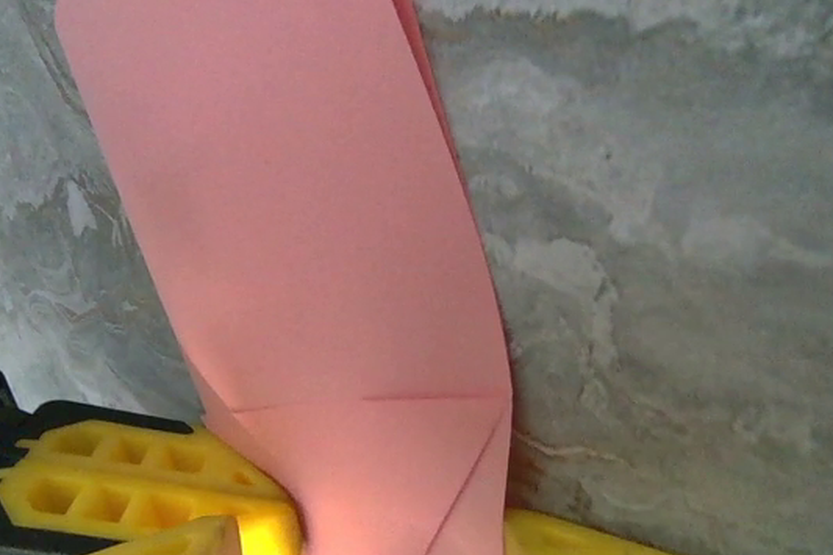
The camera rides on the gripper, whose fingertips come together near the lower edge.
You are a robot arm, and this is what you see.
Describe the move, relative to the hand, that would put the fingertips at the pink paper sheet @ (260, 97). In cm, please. I'd say 1.9 cm to the left, 5.9 cm up and 4.9 cm forward.
